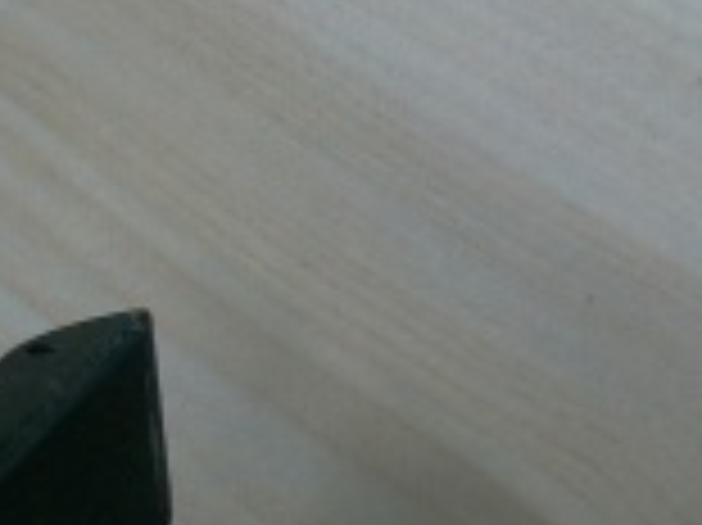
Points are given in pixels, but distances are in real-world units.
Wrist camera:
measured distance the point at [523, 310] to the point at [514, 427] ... 1.5 centimeters
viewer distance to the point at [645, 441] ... 11.7 centimeters
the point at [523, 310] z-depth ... 12.4 centimeters
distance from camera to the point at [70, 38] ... 14.7 centimeters
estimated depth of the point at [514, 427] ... 12.0 centimeters
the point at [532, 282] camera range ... 12.5 centimeters
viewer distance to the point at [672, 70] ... 12.9 centimeters
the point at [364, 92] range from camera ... 13.6 centimeters
